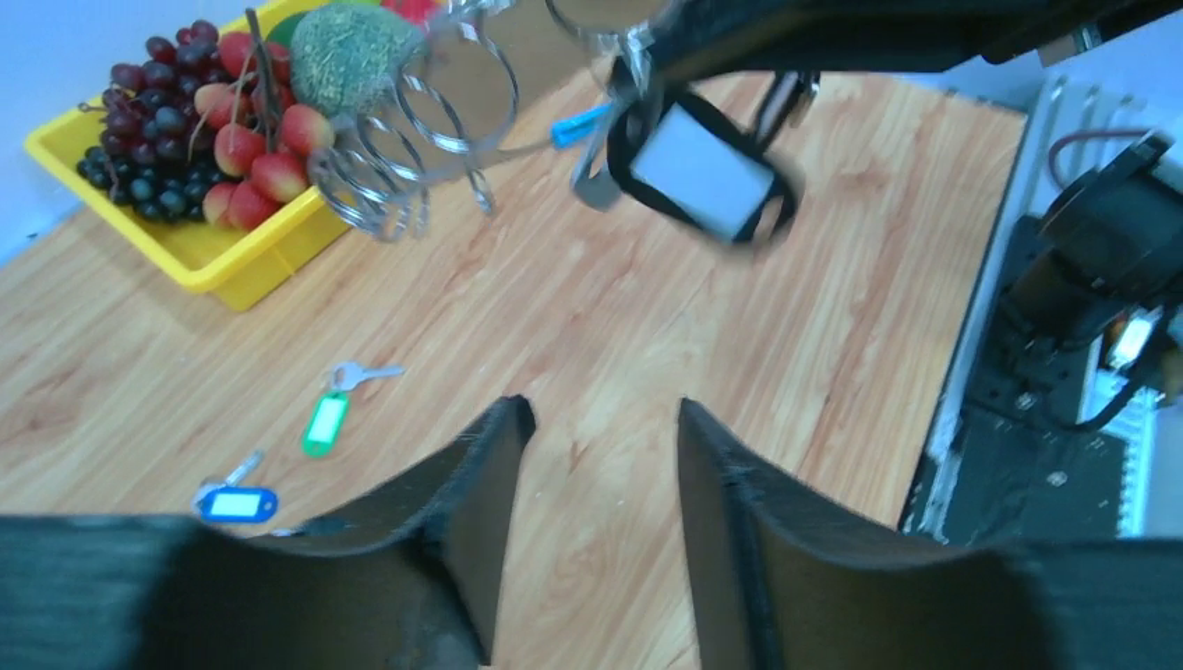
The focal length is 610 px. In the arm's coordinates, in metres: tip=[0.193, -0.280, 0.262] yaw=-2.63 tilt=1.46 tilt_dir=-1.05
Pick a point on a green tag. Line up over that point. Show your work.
Green tag: at (327, 422)
Going straight down, the gripper lands at: (614, 598)
Error right in the picture ~ -0.199 m
Error up in the picture ~ 0.112 m
Picture right, in the arm's axes = (cos(yaw), sin(yaw)) = (cos(-2.63), sin(-2.63)) = (-0.872, -0.490)
Picture up, in the arm's axes = (-sin(yaw), cos(yaw)) = (0.490, -0.872)
Move = error right * picture right + error up * picture up = -0.199 * (-0.872, -0.490) + 0.112 * (0.490, -0.872) = (0.228, 0.000) m
New position = tip + move = (0.193, -0.280) + (0.228, 0.000) = (0.421, -0.280) m
Distance to move = sqrt(0.228**2 + 0.000**2) = 0.228 m
Lined up before moving (within 0.02 m)? 0.228 >= 0.02, so no
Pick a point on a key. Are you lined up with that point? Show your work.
Key: at (350, 373)
Going straight down, the gripper lands at: (614, 598)
Error right in the picture ~ -0.192 m
Error up in the picture ~ 0.151 m
Picture right, in the arm's axes = (cos(yaw), sin(yaw)) = (cos(-2.63), sin(-2.63)) = (-0.872, -0.490)
Picture up, in the arm's axes = (-sin(yaw), cos(yaw)) = (0.490, -0.872)
Move = error right * picture right + error up * picture up = -0.192 * (-0.872, -0.490) + 0.151 * (0.490, -0.872) = (0.241, -0.038) m
New position = tip + move = (0.193, -0.280) + (0.241, -0.038) = (0.434, -0.318) m
Distance to move = sqrt(0.241**2 + (-0.038)**2) = 0.244 m
Lined up (within 0.02 m)? 0.244 >= 0.02, so no
